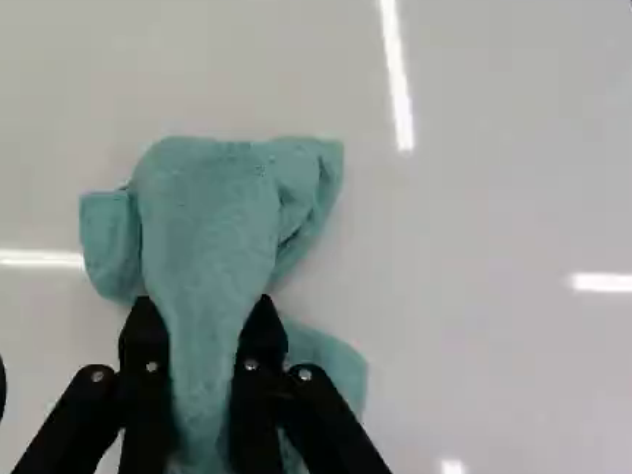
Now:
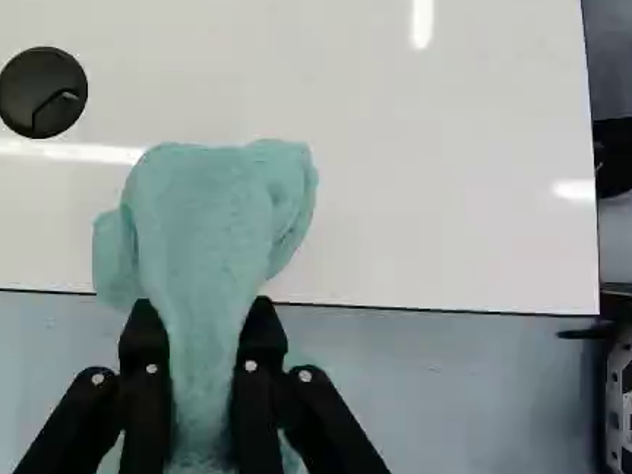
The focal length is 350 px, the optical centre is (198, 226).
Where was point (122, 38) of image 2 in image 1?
[67, 309]
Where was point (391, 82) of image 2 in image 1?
[509, 381]
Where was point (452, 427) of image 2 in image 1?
out of view
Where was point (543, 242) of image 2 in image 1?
out of view
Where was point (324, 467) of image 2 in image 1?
on the gripper
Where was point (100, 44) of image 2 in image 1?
[32, 319]
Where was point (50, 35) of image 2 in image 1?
out of view
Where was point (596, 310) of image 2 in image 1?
out of view
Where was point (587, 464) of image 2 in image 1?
out of view
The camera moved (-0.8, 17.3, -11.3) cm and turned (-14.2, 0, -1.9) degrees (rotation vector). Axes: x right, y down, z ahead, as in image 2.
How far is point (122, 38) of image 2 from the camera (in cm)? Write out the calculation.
Match in image 1: (67, 309)
Lens distortion: small
Corrected for the turn = (67, 309) rotated by (14.2, 0, 1.9) degrees = (69, 217)
Disparity in y = 217 - 38 = 179 px
Pixels from centre = 217 - 226 = -9 px
Depth = (focal length · move down - pixels from centre · move ahead) / disparity = (350 · 17.3 - (-9) · (-11.3)) / 179 = (6055 - 101.7) / 179 = 5953.3 / 179 = 33.3 cm
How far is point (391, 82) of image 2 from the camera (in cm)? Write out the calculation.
Match in image 1: (509, 381)
Lens distortion: too large to triangulate
Depth by eye ≈ 31.6 cm
